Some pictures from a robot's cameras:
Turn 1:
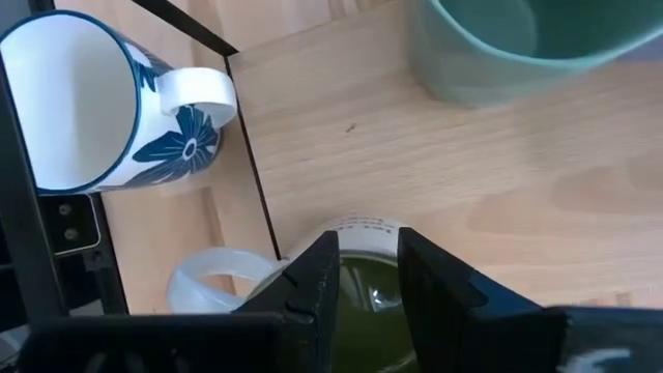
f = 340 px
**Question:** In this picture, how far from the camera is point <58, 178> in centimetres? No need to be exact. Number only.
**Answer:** 16

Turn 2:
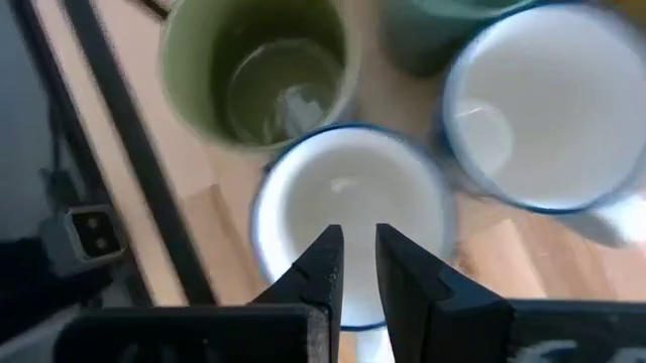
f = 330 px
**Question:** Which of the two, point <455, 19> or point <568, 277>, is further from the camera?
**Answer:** point <568, 277>

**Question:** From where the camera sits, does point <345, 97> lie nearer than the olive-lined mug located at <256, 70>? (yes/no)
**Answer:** yes

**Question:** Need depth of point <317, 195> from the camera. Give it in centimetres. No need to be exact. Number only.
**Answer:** 13

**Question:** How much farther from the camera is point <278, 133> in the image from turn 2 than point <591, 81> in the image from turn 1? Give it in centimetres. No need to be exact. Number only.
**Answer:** 6

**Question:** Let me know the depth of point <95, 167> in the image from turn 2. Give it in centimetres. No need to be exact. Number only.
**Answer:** 29

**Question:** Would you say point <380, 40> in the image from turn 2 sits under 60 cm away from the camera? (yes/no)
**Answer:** yes

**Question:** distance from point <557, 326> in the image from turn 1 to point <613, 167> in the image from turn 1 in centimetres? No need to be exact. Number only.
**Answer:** 19

